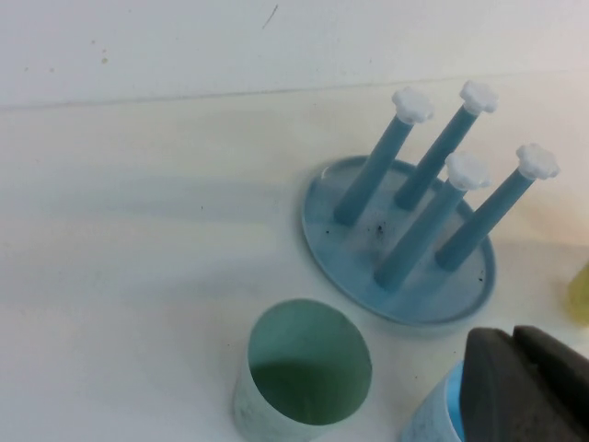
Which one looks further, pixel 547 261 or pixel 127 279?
pixel 547 261

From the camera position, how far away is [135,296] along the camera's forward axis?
16.54 inches

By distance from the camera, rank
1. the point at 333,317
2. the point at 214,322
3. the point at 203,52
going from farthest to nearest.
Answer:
1. the point at 203,52
2. the point at 214,322
3. the point at 333,317

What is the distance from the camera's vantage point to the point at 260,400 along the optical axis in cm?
30.5

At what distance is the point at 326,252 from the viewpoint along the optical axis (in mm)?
496

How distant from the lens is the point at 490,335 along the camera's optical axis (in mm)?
105

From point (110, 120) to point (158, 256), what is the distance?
0.16 meters

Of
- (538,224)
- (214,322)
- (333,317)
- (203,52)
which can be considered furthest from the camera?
(538,224)

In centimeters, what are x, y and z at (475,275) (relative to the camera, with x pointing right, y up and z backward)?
(17.9, -4.6, -54.3)

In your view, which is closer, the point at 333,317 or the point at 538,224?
the point at 333,317

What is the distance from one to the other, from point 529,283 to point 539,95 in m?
0.39

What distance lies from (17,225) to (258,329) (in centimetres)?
21.9

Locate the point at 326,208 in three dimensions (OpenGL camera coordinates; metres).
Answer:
(0.034, 0.019, -0.531)

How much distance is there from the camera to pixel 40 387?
360 millimetres

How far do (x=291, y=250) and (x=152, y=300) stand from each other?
5.21 inches

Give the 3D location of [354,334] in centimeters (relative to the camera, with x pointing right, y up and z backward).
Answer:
(4.0, -6.7, -35.2)

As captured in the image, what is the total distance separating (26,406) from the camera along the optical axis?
350 millimetres

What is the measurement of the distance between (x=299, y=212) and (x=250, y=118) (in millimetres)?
131

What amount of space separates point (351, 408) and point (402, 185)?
11.21 inches

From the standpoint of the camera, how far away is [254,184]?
53.2cm

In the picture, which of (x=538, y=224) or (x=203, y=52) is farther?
(x=538, y=224)

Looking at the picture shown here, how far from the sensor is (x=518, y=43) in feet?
2.49

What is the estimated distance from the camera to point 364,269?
0.50 metres
